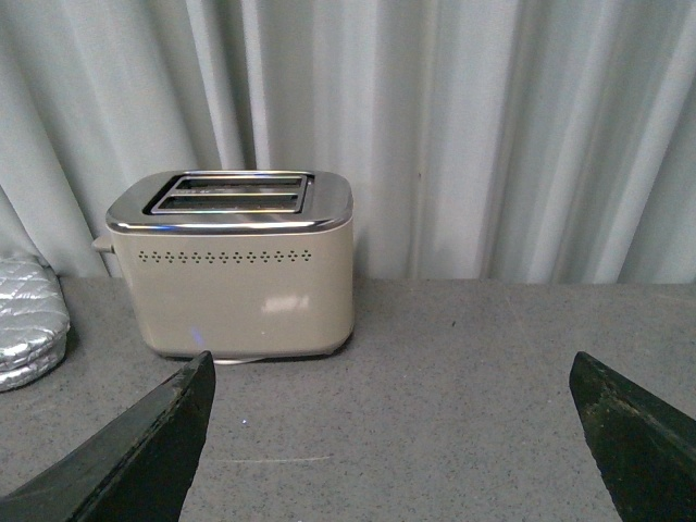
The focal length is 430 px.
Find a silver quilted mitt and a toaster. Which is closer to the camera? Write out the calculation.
Silver quilted mitt: pixel (35, 321), depth ≈ 49.8 cm
Toaster: pixel (235, 258), depth ≈ 41.9 cm
Depths: 41.9 < 49.8
Closer to the camera: toaster
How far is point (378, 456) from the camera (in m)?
0.397
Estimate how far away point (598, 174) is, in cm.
60.0
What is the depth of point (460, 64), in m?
0.527
